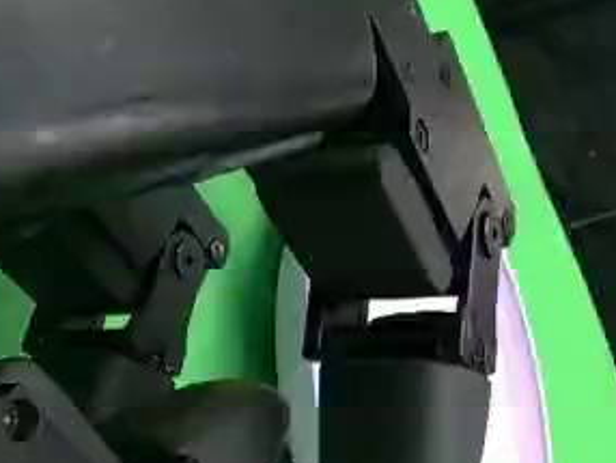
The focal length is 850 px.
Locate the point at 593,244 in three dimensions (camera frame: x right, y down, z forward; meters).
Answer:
(0.317, 0.014, 0.925)

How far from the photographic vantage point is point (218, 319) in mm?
230

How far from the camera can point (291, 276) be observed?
0.783ft

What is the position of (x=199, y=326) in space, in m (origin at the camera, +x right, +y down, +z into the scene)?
(-0.028, 0.025, 0.222)

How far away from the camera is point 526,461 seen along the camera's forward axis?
14.22 inches

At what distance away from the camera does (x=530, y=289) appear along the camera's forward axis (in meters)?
0.483

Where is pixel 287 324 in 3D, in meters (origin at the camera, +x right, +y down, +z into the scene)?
(-0.005, 0.026, 0.233)

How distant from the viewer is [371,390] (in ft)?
0.419

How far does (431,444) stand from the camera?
12.3 cm

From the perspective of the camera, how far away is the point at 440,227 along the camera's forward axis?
127 millimetres

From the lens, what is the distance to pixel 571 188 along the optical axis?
911 mm

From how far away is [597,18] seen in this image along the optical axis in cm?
83.5
